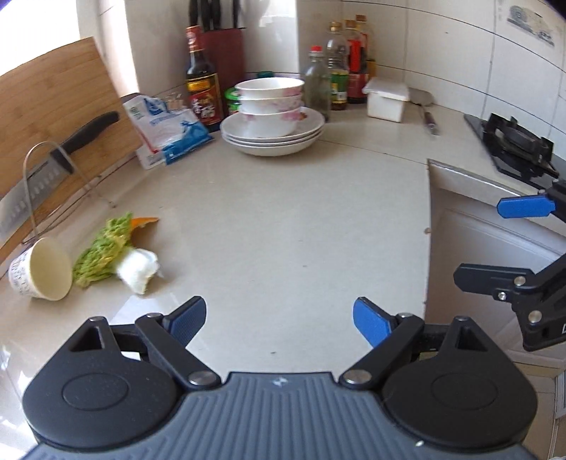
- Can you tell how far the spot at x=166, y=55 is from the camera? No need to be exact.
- about 451 millimetres
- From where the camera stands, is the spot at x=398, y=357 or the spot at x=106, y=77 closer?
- the spot at x=398, y=357
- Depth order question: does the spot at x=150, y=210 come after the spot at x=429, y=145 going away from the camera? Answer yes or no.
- no
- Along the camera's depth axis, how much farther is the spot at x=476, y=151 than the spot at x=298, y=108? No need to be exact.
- about 77 millimetres
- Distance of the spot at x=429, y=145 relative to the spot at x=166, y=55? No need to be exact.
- about 613 millimetres
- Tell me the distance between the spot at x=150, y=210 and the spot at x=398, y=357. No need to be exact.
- about 358 millimetres
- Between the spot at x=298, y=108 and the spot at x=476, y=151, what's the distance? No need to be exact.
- about 441 millimetres
